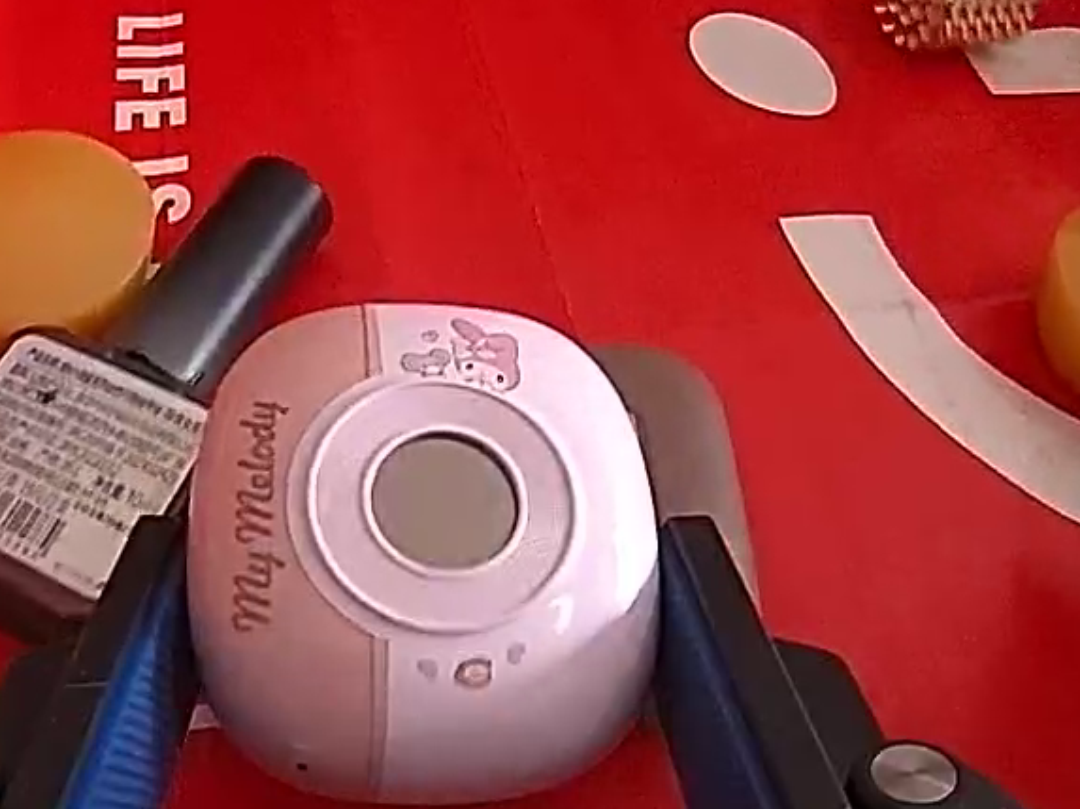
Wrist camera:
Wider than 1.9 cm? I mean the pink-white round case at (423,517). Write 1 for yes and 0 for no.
1
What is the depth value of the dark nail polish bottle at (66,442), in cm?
13.1 cm
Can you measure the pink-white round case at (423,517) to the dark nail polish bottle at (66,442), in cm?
5.0 cm
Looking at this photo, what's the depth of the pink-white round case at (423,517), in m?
0.103 m
